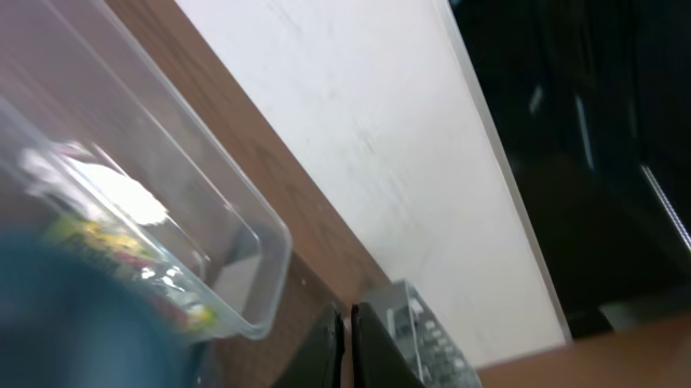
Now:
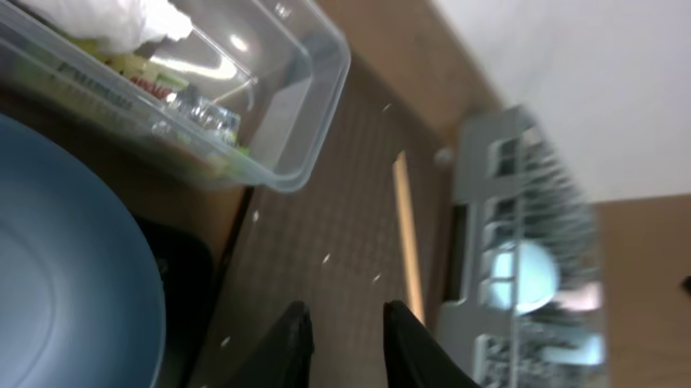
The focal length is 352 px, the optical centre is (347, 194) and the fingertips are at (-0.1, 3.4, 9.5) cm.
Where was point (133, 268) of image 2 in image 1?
out of view
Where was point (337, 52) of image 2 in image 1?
[282, 237]
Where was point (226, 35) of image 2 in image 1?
[191, 223]
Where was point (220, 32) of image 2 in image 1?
[187, 221]
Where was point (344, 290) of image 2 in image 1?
out of view
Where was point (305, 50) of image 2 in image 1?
[255, 235]
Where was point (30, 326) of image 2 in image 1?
out of view
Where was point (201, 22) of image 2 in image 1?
[173, 213]
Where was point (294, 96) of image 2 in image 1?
[246, 268]
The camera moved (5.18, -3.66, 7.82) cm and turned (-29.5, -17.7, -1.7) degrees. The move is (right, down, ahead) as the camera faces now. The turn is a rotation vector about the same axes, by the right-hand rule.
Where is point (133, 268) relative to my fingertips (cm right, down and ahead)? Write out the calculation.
Same point in image 1: out of view, so can't triangulate
Estimated depth: about 18.4 cm
Right of the camera = (x - centre x) * depth / focal length = (133 - 347) * 18.4 / 352 = -11.2 cm
Down from the camera = (y - centre y) * depth / focal length = (268 - 194) * 18.4 / 352 = 3.9 cm
Offset = (right, down, depth) - fingertips = (-11.2, 3.9, 18.4) - (-0.1, 3.4, 9.5) = (-11.1, 0.5, 8.9) cm
Between the fingers? no
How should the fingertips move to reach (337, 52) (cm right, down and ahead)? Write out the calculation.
Same point in image 1: (282, 237)
Lens distortion: small
Corrected for the turn = (282, 237) rotated by (29.5, 17.7, 1.7) degrees = (395, 46)
Disparity in x = 395 - 337 = 58 px
Pixels from centre = 395 - 347 = 48 px
Depth = (focal length * move right - pixels from centre * move ahead) / disparity = (352 * 5.18 - 48 * 7.82) / 58 = (1823.36 - 375.36) / 58 = 1448 / 58 = 25.0 cm
Right of the camera = (x - centre x) * depth / focal length = (337 - 347) * 25.0 / 352 = -0.7 cm
Down from the camera = (y - centre y) * depth / focal length = (52 - 194) * 25.0 / 352 = -10.1 cm
Offset = (right, down, depth) - fingertips = (-0.7, -10.1, 25.0) - (-0.1, 3.4, 9.5) = (-0.6, -13.5, 15.5) cm
Between the fingers? no
